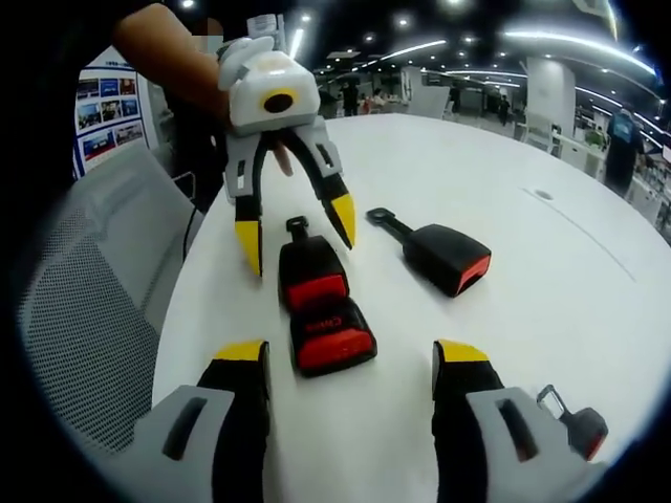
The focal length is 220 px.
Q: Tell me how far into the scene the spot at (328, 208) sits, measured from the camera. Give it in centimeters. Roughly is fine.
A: 21
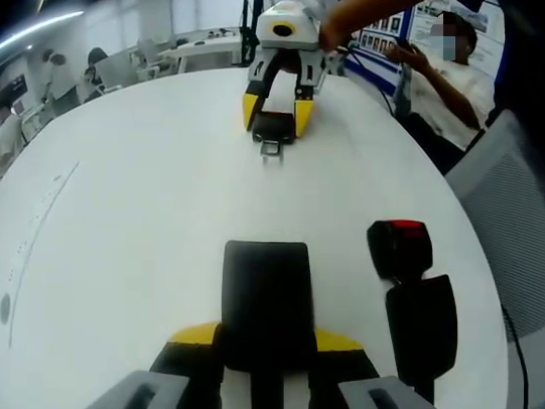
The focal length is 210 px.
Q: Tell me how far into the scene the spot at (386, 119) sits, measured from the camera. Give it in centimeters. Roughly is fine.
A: 37
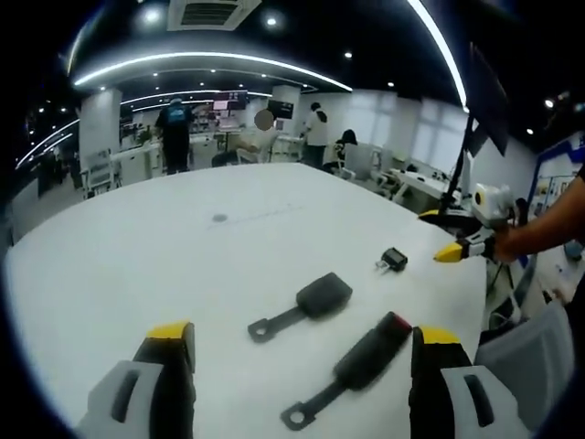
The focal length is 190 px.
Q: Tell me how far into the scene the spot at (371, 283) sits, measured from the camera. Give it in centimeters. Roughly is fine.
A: 34
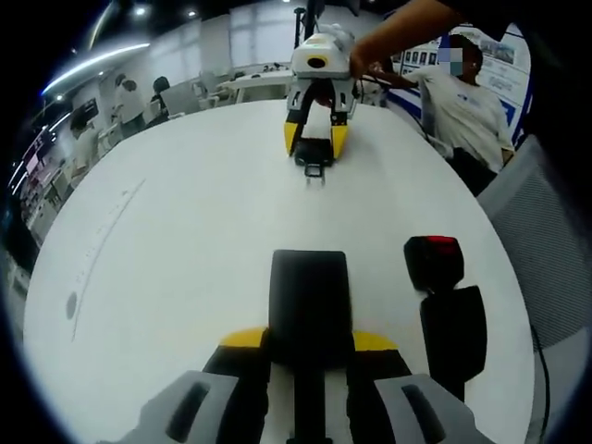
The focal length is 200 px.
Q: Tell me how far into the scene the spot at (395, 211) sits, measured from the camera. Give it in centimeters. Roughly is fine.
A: 21
